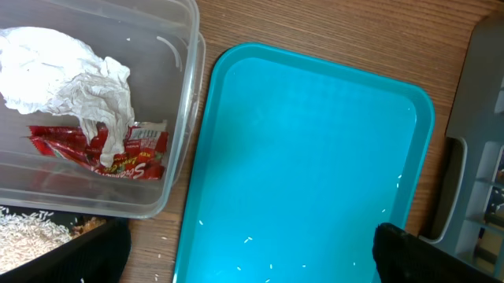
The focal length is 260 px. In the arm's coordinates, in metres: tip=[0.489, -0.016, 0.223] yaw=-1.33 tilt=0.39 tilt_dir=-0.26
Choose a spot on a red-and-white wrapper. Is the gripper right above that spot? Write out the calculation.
Red-and-white wrapper: pixel (135, 153)
Going straight down, the gripper lands at: (216, 147)
Gap right in the picture: about -0.084 m
Gap up in the picture: about 0.001 m
Picture right, in the arm's axes = (cos(yaw), sin(yaw)) = (cos(-1.33), sin(-1.33)) = (0.238, -0.971)
Picture up, in the arm's axes = (-sin(yaw), cos(yaw)) = (0.971, 0.238)
Move = gap right * picture right + gap up * picture up = -0.084 * (0.238, -0.971) + 0.001 * (0.971, 0.238) = (-0.019, 0.082) m
Goal = tip + move = (0.489, -0.016) + (-0.019, 0.082) = (0.470, 0.066) m
Distance to move = sqrt((-0.019)^2 + 0.082^2) = 0.084 m
Lined up (within 0.02 m)? 0.084 >= 0.02, so no
